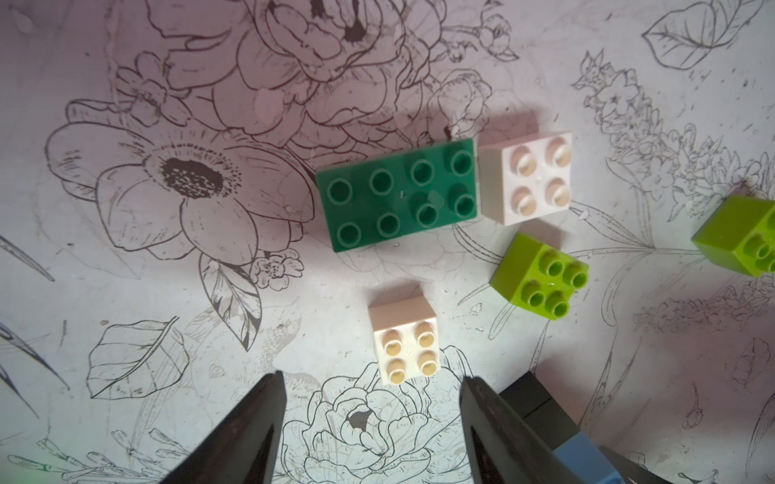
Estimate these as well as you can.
Question: Swiping the small white brick near (526,165) toward the gripper: left or right, from the camera's view?
[A] right
[B] left
Answer: [B] left

Question: If the small white brick near (526,165) is going to bump into the long dark green plastic brick near (402,194) by moving sideways, it has to move which way in the picture, right or left?
[A] left
[B] right
Answer: [A] left

